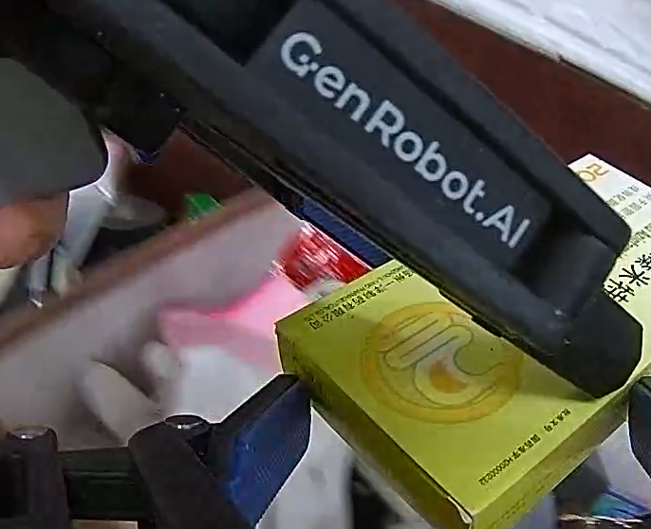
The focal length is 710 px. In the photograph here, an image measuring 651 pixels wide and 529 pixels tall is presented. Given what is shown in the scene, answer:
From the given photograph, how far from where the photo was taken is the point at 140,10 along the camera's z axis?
66mm

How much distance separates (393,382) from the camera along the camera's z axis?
0.389ft

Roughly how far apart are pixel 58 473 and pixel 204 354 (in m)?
0.205

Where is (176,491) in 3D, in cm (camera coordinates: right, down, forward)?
(-1.8, 2.6, 7.9)

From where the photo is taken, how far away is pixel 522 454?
0.348 ft

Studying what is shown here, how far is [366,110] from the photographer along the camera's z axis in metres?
0.077

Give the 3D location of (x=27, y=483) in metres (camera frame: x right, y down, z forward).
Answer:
(-0.038, 0.027, 0.080)

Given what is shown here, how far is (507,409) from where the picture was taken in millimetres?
112

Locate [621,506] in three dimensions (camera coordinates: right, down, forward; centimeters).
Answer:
(13.6, 11.8, 30.3)

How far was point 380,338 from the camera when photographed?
125 millimetres

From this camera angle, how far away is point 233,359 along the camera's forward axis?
0.975 ft

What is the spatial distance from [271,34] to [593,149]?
32.8cm

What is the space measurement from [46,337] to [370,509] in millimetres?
148

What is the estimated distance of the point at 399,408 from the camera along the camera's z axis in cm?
11.5

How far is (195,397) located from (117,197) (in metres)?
0.218

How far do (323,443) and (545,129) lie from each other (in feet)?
0.690

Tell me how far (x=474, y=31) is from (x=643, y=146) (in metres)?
0.114

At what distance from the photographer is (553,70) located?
358 millimetres
